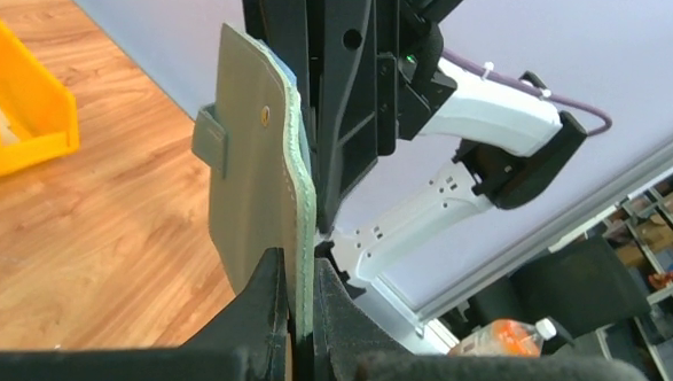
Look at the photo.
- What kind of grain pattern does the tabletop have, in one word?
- Wood
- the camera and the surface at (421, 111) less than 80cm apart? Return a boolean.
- true
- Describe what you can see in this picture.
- My black gripper fingers are holding a greyish wallet-like item with a strap tab and a small metal stud above a wooden surface, with a black and white robot arm, a yellow bin and a plastic bottle also in view.
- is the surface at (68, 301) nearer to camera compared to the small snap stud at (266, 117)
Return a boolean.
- false
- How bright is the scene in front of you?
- Fairly bright and well lit
